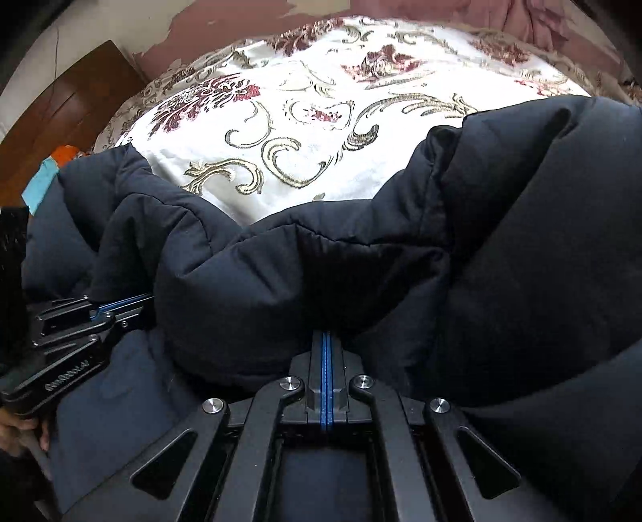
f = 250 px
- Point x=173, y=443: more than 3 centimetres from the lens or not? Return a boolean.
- True
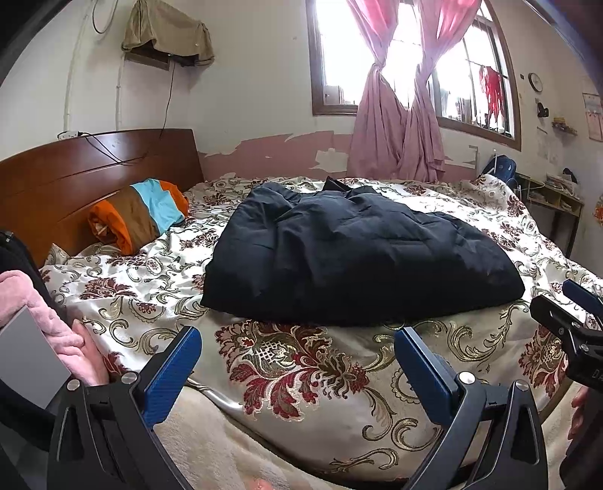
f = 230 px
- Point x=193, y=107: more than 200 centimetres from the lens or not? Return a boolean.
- False
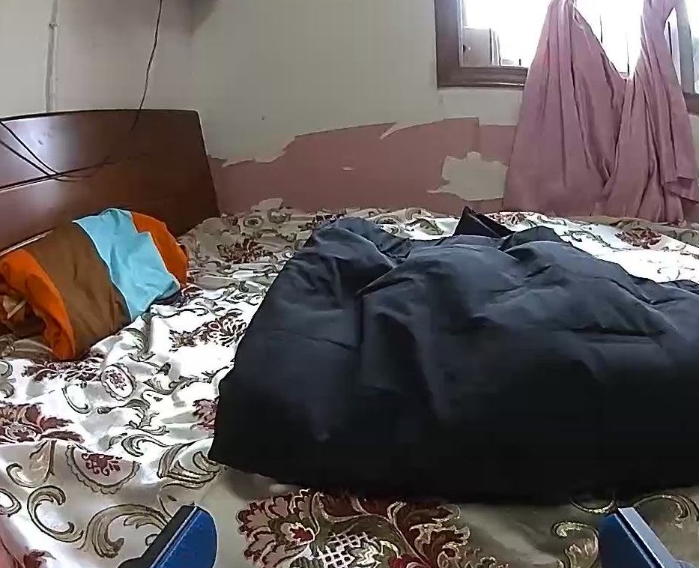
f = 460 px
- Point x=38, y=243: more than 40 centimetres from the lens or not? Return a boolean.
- True
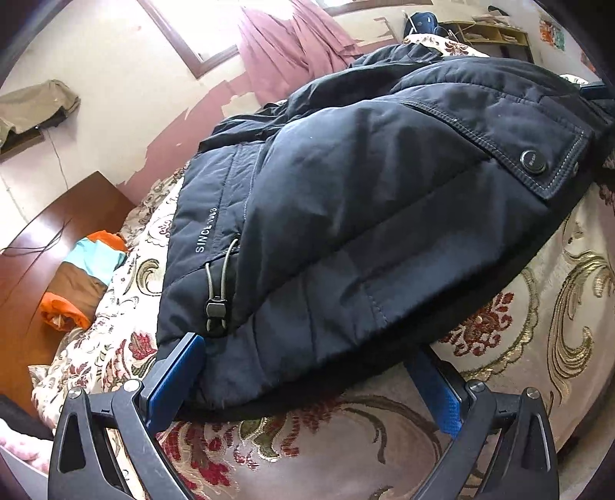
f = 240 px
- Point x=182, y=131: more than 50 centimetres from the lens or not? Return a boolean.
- True
